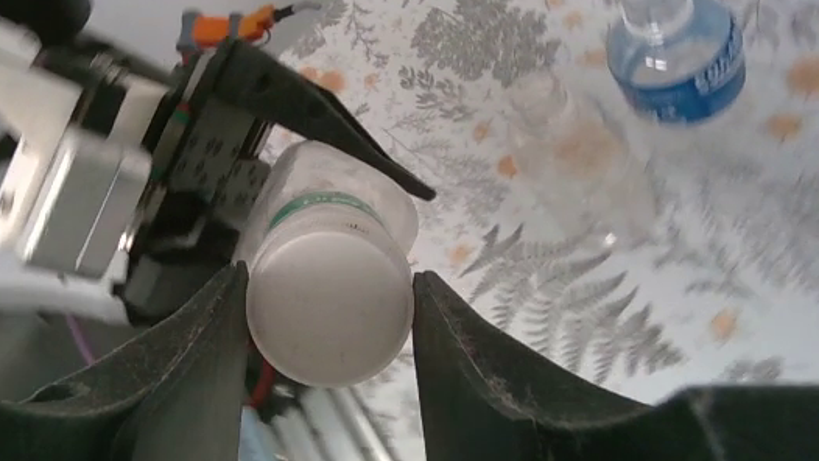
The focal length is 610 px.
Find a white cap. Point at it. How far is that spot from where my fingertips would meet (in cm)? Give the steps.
Where the fingertips would meet: pixel (333, 280), depth ≈ 14.9 cm
White cap: pixel (329, 288), depth ≈ 13.9 cm
Forward = object depth − fingertip depth = 13.9 − 14.9 = -1.0 cm
Right of the fingertips ≈ -0.1 cm
Down from the fingertips ≈ 0.1 cm
Distance = √(forward² + right² + down²) = √((-1.0)² + (-0.1)² + 0.1²) = 1.0 cm
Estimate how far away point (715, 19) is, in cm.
30.4
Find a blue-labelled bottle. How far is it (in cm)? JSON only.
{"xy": [674, 44], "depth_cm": 30.5}
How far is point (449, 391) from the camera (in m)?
0.090
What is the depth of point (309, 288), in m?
0.139
